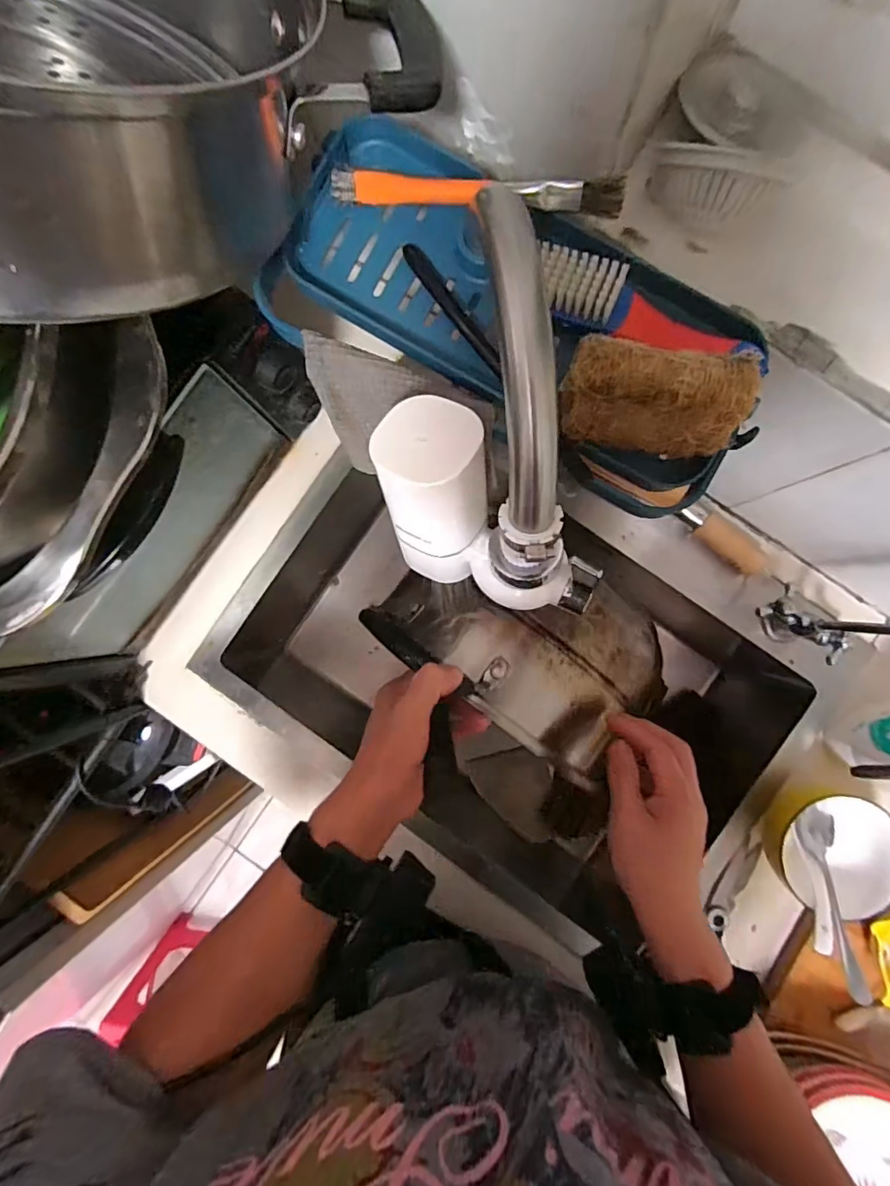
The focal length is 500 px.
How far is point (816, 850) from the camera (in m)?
0.466
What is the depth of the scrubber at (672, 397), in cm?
25.9
